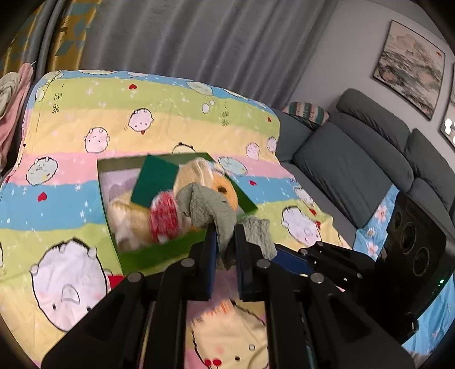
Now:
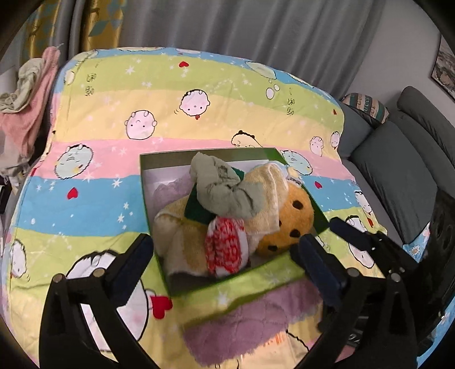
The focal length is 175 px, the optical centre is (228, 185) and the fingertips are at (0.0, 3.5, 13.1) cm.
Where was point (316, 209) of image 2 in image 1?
[241, 195]
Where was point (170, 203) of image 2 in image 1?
[121, 195]
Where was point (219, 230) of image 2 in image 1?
[162, 204]
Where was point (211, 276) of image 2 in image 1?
[155, 244]
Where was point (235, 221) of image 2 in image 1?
[173, 197]
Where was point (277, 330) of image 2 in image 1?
[220, 299]
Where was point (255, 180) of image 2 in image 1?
[187, 172]
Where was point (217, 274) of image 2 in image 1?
[160, 241]
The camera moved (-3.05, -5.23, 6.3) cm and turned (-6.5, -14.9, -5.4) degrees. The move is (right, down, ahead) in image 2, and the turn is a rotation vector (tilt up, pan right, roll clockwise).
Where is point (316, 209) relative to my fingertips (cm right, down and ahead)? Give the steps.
In image 1: (241, 195)
Lens distortion: large, but it has little effect on this depth
With the camera's turn undone = (241, 195) rotated by (6.5, 14.9, 5.4) degrees = (289, 179)
Parallax in y = 179 - 209 = -30 px
Pixels from centre = 179 - 185 = -6 px
Depth = (focal length * move down - pixels from centre * move ahead) / parallax = (175 * (-5.23) - (-6) * 6.3) / (-30) = (-915.25 - (-37.8)) / (-30) = -877.45 / (-30) = 29.2 cm
Right of the camera: about 16.2 cm
Down from the camera: about 4.4 cm
From the fingertips = (right, down, depth) - fingertips = (16.2, 4.4, 29.2) - (0.0, 3.5, 13.1) = (16.2, 0.9, 16.1) cm
Between the fingers? no
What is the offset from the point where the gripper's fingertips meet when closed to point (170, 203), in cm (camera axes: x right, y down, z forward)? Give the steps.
In image 1: (121, 195)
Lens distortion: large, but it has little effect on this depth
With the camera's turn undone = (121, 195) rotated by (6.5, 14.9, 5.4) degrees = (176, 168)
Parallax in y = 168 - 203 = -35 px
Pixels from centre = 168 - 185 = -17 px
Depth = (focal length * move down - pixels from centre * move ahead) / parallax = (175 * (-5.23) - (-17) * 6.3) / (-35) = (-915.25 - (-107.1)) / (-35) = -808.15 / (-35) = 23.1 cm
Right of the camera: about -8.0 cm
Down from the camera: about 2.5 cm
From the fingertips = (right, down, depth) - fingertips = (-8.0, 2.5, 23.1) - (0.0, 3.5, 13.1) = (-8.0, -1.0, 10.0) cm
Between the fingers? no
